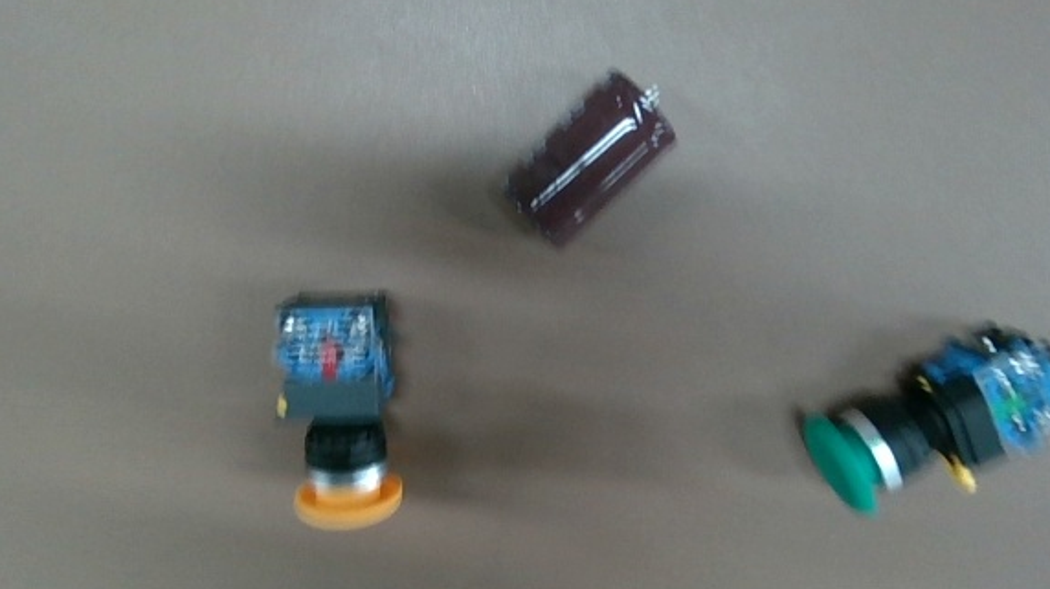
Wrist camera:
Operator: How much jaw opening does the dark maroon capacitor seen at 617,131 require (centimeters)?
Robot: 2.8 cm
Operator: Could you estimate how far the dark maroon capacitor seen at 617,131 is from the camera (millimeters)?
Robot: 213 mm
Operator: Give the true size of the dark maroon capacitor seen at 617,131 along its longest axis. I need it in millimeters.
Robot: 53 mm
